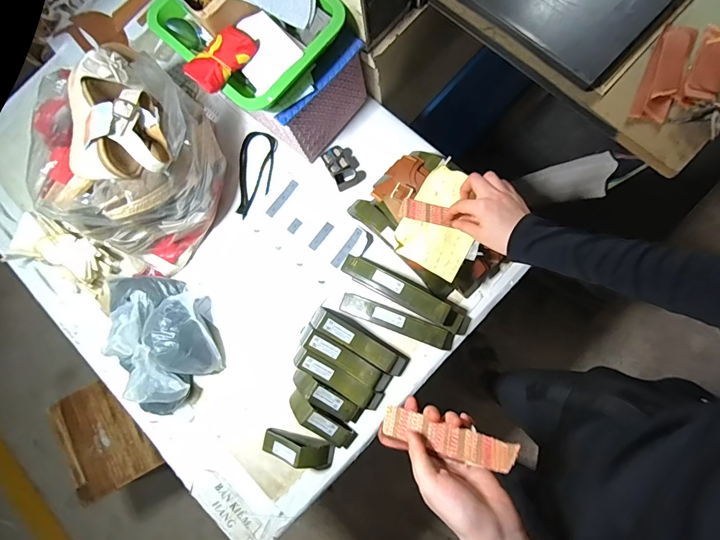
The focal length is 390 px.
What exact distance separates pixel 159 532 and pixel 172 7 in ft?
5.000

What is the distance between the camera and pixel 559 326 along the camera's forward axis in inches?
53.78

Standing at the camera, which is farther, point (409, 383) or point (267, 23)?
point (409, 383)

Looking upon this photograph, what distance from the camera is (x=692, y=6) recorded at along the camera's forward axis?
1.722ft

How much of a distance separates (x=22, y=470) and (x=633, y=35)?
6.371 feet

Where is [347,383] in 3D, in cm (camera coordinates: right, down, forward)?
(-1.9, 17.7, 60.3)

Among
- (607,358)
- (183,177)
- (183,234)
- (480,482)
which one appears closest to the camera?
(480,482)

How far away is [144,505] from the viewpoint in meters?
1.321

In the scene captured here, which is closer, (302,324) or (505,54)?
(505,54)

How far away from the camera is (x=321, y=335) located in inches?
23.28

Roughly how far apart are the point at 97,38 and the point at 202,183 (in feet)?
1.565

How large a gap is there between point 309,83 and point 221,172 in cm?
23.2

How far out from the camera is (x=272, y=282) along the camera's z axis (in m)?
0.676

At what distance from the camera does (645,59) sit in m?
0.527

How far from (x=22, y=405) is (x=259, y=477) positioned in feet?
4.054

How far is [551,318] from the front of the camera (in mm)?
1378

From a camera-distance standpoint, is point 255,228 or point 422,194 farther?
point 255,228

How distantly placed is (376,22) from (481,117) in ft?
2.971

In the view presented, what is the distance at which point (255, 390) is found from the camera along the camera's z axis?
65.3 cm

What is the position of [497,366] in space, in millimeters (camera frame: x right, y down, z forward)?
(444, 312, 1256)

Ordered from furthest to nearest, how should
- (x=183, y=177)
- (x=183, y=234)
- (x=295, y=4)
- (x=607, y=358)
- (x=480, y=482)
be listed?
(x=607, y=358)
(x=183, y=234)
(x=183, y=177)
(x=295, y=4)
(x=480, y=482)

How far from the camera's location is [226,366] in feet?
2.166

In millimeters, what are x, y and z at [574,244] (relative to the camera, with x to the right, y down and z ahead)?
(253, -31, 457)
